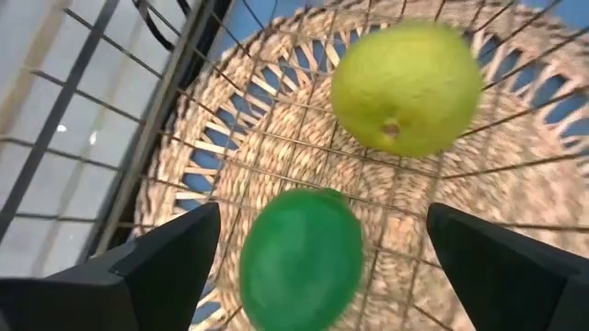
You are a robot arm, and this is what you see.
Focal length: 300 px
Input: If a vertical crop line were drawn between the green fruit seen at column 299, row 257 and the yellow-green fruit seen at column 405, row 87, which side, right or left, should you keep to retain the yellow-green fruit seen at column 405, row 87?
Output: right
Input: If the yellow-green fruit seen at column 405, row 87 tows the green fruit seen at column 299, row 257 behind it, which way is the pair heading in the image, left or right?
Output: right
